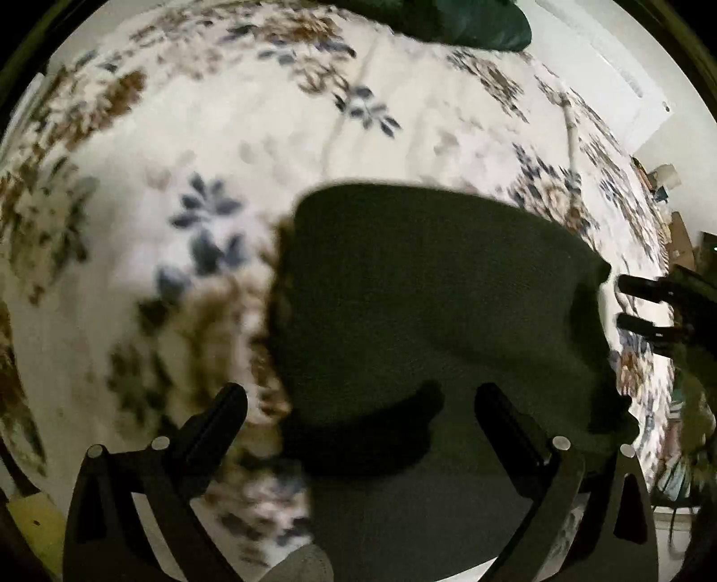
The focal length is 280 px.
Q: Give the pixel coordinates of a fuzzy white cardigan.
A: No fuzzy white cardigan in view, so I can't say.
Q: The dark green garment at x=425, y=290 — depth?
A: ~15.8 centimeters.
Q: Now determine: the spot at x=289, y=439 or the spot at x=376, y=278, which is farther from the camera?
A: The spot at x=376, y=278.
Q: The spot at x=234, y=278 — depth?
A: ~14.5 centimeters.
